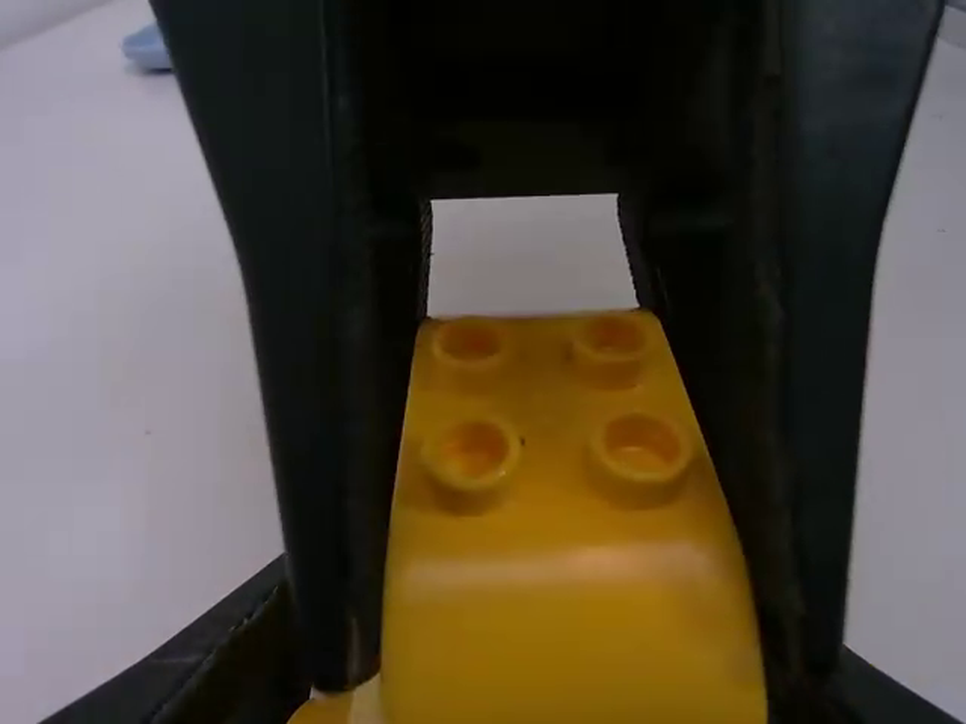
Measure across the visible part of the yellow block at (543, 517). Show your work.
Real size ≈ 3.1 cm
Opposite edges: (391, 517), (729, 517)
Size in pixels = 729 − 391 = 338 px
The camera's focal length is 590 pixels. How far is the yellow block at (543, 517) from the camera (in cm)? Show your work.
Depth = focal length × real size / size in pixels = 590 × 3.1 / 338 = 5.4 cm
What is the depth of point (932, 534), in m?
0.118
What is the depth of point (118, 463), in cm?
14.2
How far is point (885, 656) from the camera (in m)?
0.101
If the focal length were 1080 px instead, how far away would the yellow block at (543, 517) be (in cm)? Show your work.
Depth = focal length × real size / size in pixels = 1080 × 3.1 / 338 = 9.9 cm
